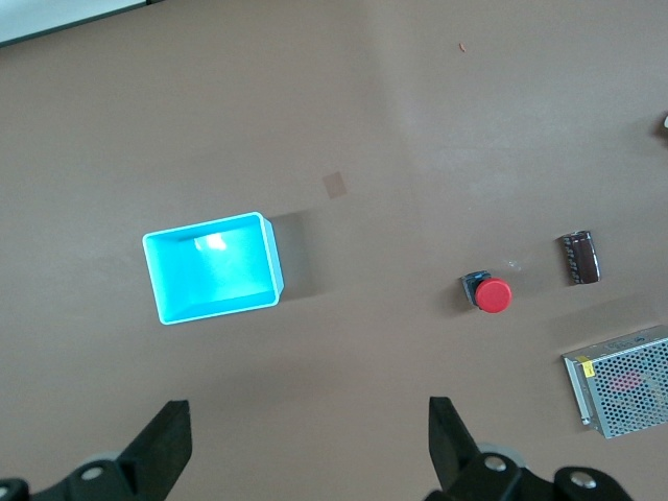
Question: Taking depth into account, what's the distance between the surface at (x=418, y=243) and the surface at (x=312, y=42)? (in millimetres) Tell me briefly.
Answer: Best guess: 285 millimeters.

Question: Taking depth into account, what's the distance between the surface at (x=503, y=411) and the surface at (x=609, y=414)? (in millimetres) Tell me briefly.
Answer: Best guess: 117 millimeters.

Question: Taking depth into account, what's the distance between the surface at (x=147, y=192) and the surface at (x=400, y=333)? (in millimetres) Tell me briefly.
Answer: Best guess: 378 millimeters.

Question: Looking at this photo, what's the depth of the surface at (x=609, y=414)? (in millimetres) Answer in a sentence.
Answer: It's 476 millimeters away.

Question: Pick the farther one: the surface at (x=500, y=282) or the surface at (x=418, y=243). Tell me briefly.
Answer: The surface at (x=418, y=243), by depth.

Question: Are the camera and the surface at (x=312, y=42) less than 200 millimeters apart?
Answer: no

